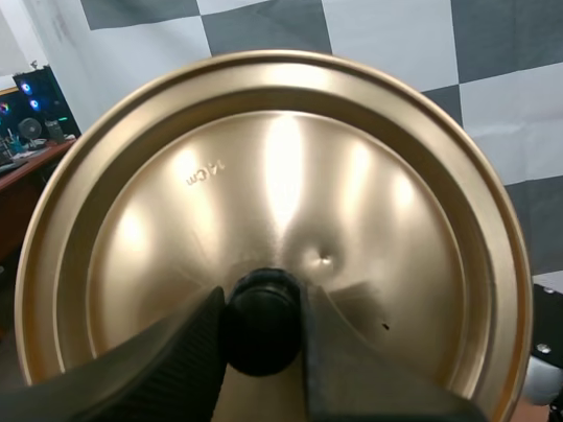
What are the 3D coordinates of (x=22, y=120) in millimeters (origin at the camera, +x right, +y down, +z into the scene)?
(-2164, -759, 3490)

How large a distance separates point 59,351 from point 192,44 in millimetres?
481

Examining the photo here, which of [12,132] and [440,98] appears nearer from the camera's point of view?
[440,98]

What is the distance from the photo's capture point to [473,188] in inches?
5.44

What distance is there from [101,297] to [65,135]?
3817 mm

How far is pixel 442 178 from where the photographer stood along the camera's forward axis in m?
0.142

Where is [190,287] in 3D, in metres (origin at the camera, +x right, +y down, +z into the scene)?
(-0.033, 0.028, 0.150)

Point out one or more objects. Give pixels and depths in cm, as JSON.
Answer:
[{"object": "lid", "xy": [383, 190], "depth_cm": 14.7}]

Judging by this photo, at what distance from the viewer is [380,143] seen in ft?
0.486

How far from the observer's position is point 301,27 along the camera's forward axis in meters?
0.523

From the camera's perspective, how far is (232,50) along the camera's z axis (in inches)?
21.24

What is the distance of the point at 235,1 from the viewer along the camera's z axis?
521 millimetres

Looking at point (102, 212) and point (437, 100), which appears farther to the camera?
point (437, 100)

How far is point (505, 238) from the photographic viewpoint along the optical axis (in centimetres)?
13.6

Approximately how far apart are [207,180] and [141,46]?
18.76 inches

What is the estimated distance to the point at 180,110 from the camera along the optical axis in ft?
0.493

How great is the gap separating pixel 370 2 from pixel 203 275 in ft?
1.560

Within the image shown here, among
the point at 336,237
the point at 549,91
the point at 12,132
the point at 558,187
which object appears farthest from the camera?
the point at 12,132
